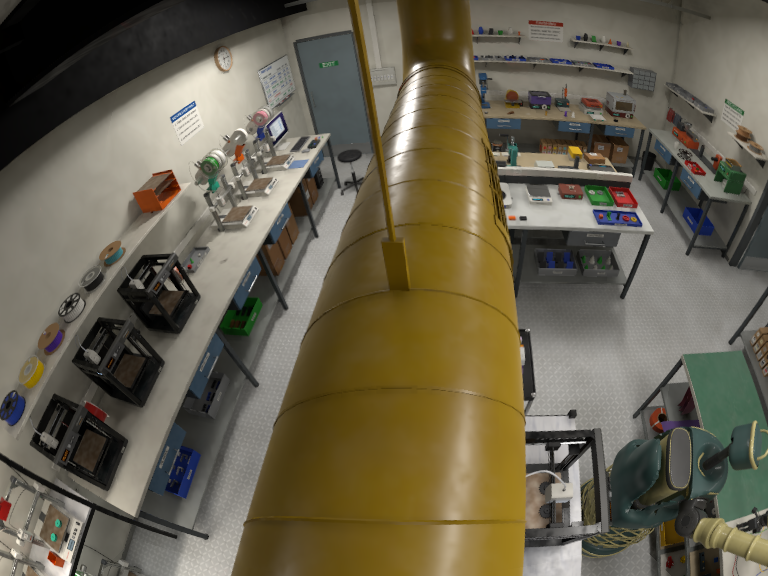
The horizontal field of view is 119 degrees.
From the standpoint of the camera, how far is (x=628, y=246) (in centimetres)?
357.2

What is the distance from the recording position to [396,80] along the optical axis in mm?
4854

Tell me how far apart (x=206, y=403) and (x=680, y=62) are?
7223 millimetres

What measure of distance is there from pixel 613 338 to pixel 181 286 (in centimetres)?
360.0

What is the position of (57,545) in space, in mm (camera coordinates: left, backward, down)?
(1865, -1145, 1471)

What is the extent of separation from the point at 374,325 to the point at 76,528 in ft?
7.767

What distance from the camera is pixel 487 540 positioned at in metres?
0.265

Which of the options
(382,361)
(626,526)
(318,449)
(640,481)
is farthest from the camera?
(626,526)

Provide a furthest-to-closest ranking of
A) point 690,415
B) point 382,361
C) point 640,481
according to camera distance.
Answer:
point 690,415
point 640,481
point 382,361

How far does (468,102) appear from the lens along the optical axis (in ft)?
3.302

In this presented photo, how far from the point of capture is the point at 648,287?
3.132 m

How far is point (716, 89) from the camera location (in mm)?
2828

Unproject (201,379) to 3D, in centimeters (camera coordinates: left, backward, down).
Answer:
(123.6, -225.2, 62.0)

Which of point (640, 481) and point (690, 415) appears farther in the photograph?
point (690, 415)

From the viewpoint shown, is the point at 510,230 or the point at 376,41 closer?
the point at 510,230

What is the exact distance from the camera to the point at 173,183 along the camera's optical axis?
2569 mm

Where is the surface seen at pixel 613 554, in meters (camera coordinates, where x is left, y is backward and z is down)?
(-1.419, -1.560, 1.648)

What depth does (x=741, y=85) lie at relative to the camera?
2.336 meters

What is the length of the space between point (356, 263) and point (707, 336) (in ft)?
12.526

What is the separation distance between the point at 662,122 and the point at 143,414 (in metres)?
7.321

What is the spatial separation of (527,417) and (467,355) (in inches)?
58.94

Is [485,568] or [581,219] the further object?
[581,219]

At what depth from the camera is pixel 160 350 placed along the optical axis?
231.9 centimetres
